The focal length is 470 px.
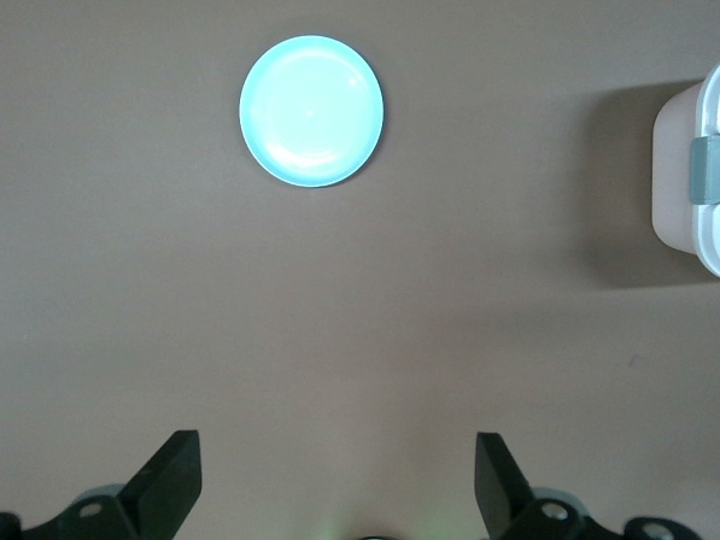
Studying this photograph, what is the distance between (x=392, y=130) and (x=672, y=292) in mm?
434

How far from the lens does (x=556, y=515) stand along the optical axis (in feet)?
0.331

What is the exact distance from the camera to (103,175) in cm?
65.0

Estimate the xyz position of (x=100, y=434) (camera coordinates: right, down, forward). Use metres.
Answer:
(-0.398, 0.253, 0.711)

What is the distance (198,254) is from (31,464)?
44.2cm

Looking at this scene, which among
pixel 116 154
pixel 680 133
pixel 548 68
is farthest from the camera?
pixel 116 154

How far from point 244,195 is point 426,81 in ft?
0.928

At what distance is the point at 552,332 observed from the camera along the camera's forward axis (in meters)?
0.638

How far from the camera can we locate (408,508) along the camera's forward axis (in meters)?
0.693

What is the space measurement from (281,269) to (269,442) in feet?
0.867

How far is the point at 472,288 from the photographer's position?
0.637m

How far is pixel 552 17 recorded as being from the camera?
0.579 m

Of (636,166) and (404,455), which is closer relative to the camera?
(636,166)

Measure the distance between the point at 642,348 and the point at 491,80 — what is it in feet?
1.367

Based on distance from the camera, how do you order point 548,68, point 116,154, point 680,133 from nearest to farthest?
1. point 680,133
2. point 548,68
3. point 116,154

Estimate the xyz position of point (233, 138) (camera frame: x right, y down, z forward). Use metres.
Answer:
(-0.169, -0.176, 0.630)

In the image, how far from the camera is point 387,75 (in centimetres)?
60.4

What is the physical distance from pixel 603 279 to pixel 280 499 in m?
0.571

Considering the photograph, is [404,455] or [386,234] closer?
[386,234]

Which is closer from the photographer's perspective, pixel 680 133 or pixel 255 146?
pixel 680 133

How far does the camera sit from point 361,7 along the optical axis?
0.594 meters

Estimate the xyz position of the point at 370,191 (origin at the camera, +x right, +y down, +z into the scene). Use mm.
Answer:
(14, -105, 627)

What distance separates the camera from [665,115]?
0.550 metres
